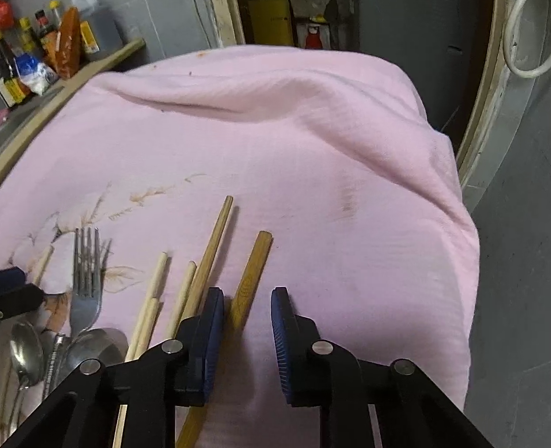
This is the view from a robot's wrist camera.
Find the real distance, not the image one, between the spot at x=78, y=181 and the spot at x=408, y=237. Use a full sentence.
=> In the real scene, the spot at x=78, y=181 and the spot at x=408, y=237 are separated by 250 millimeters, point to point.
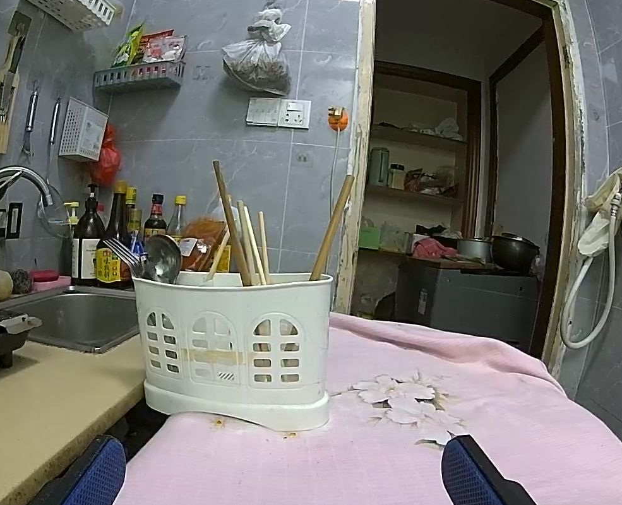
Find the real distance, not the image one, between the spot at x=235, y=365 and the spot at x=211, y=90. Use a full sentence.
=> In the real scene, the spot at x=235, y=365 and the spot at x=211, y=90 are separated by 957 millimeters, point to point.
